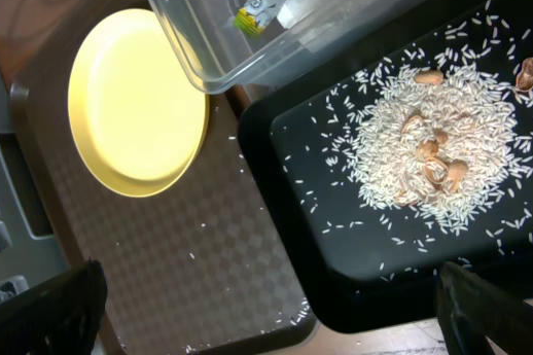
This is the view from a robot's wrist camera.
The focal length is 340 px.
Moving straight along its axis, the tool tip reaches the level of the pale-yellow plate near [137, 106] after two hundred seventy-four millimetres.
The fingertips would come level with the brown tray near [208, 303] after a forward move of one hundred eighty-one millimetres.
The black tray near [358, 303] is located two hundred five millimetres from the end effector's fingertips.
Measured left/right from the fingertips, the pale-yellow plate sits one hundred thirty-seven millimetres to the left.
The TCP must translate sideways to align with the brown tray near [208, 303], by sixty millimetres to the left.
In the gripper's frame, the brown tray near [208, 303] sits relative to its pointing line, up or down, at one hundred ninety-six millimetres down.
